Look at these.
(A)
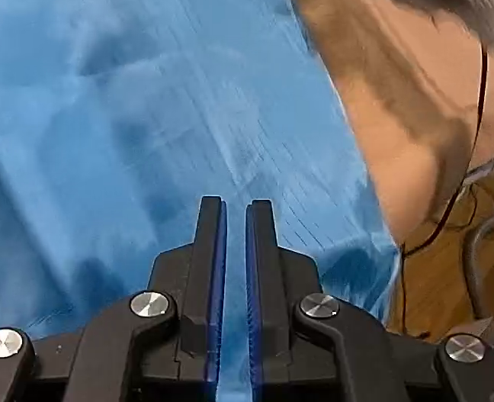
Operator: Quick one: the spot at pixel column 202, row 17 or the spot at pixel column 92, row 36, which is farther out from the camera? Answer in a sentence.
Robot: The spot at pixel column 202, row 17 lies farther out.
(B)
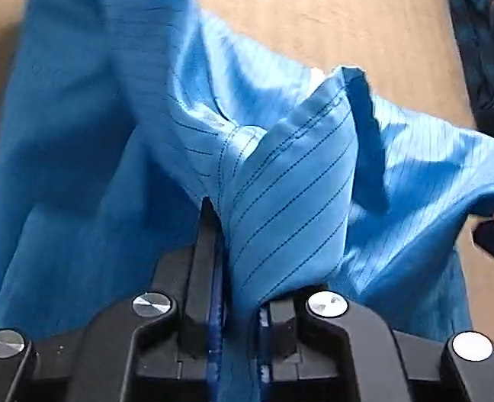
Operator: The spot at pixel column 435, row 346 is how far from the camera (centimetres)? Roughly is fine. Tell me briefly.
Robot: Close to 8 centimetres.
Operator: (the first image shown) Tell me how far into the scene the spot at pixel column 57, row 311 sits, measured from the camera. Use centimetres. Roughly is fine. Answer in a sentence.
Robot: The depth is 17 centimetres.
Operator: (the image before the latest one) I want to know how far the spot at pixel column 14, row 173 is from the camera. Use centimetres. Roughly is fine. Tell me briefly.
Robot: 17 centimetres, roughly.
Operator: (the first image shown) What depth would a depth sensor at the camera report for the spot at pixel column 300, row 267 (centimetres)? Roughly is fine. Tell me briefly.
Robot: Close to 10 centimetres.
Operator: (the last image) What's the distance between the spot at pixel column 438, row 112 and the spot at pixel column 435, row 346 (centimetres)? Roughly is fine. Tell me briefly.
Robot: roughly 38 centimetres
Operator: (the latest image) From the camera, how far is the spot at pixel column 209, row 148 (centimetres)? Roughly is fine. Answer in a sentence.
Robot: I'd estimate 12 centimetres.
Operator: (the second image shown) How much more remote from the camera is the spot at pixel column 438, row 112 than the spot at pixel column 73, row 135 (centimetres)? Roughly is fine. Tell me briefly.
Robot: Roughly 22 centimetres farther from the camera.
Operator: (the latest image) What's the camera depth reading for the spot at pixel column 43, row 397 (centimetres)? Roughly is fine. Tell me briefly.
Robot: Approximately 7 centimetres.
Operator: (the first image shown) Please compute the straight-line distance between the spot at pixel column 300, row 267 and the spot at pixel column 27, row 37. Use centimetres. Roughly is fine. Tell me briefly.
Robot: Roughly 17 centimetres in a straight line.
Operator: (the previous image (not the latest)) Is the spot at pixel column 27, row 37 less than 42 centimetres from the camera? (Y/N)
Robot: Y.
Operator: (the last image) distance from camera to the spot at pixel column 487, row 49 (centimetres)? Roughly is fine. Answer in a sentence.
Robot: That's 44 centimetres.
